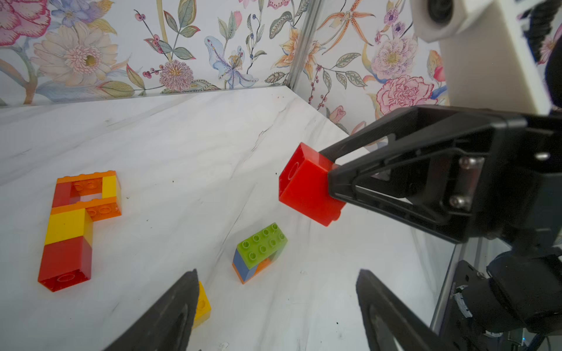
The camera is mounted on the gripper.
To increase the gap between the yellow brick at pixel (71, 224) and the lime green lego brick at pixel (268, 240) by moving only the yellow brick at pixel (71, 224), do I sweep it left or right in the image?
Left
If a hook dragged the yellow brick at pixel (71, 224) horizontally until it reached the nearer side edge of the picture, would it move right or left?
Left
